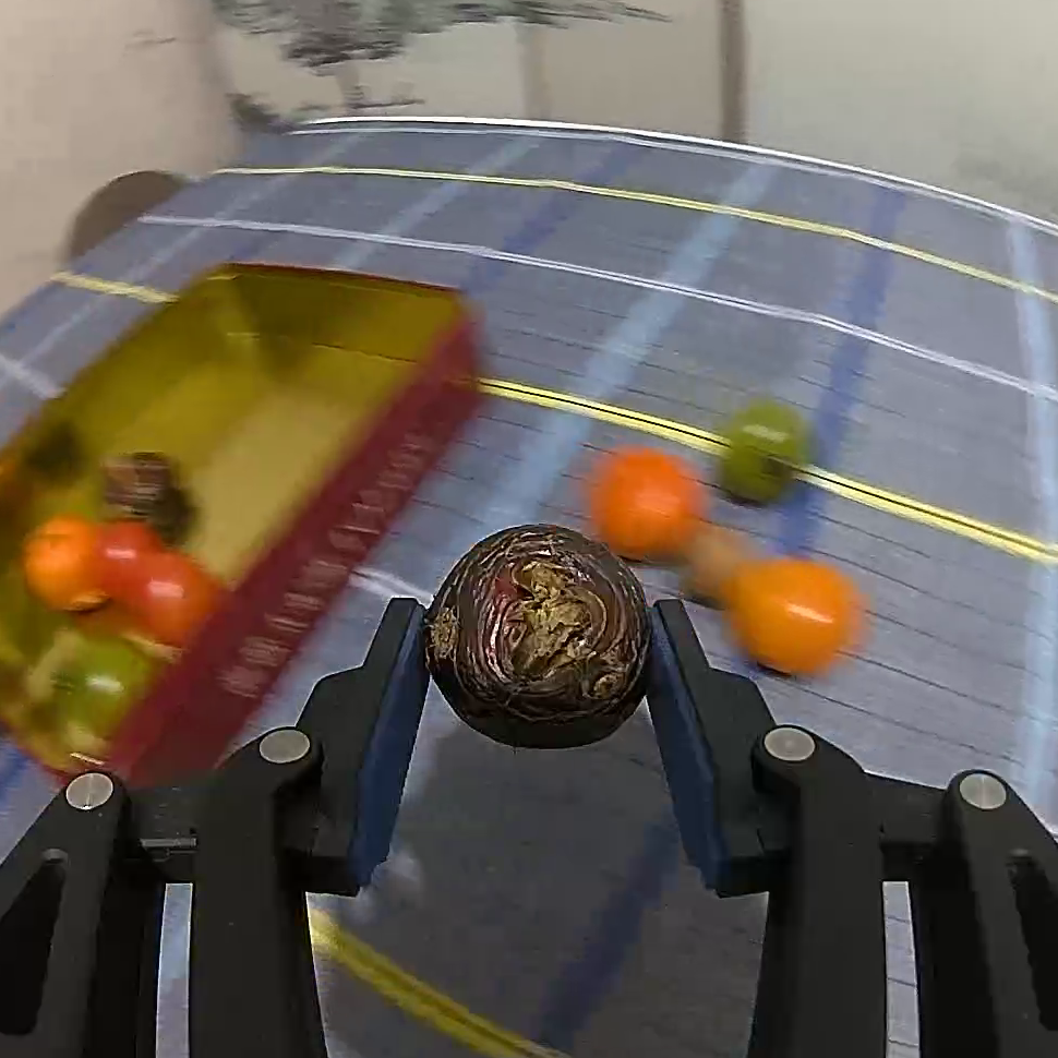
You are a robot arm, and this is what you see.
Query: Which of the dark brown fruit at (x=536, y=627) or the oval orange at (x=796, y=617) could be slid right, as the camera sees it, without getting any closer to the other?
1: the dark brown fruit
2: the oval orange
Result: 2
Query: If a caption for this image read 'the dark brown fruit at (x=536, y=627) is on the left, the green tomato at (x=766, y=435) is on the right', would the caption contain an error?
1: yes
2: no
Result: 2
